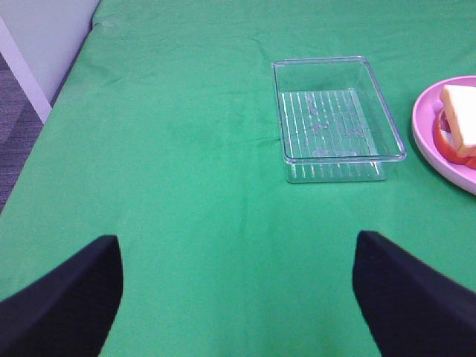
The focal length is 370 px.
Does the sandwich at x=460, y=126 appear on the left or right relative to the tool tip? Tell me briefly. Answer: Should be right.
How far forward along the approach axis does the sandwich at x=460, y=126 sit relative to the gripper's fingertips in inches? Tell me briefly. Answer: 12.0 inches more.
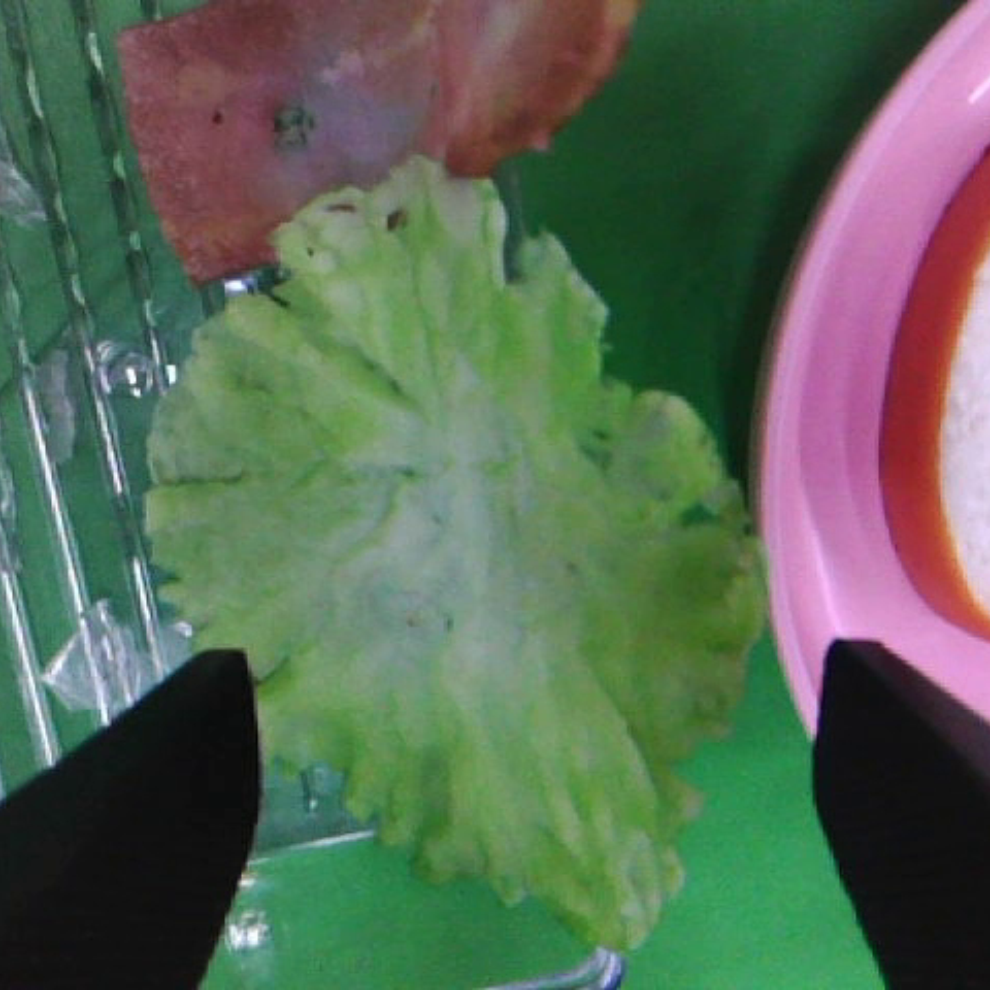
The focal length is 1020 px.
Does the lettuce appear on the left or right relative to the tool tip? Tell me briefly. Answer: Should be left.
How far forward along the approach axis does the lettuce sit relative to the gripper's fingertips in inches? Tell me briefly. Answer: 1.7 inches more.
